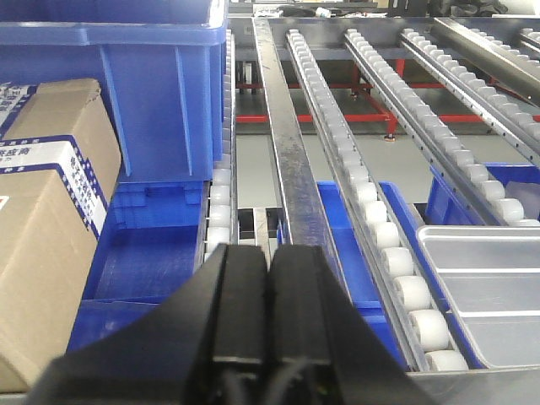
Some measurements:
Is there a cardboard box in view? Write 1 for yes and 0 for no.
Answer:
1
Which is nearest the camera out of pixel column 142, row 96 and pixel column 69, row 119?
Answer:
pixel column 69, row 119
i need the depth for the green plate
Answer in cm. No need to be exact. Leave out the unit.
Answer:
No green plate in view.
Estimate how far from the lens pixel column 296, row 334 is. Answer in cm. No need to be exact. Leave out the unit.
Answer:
8
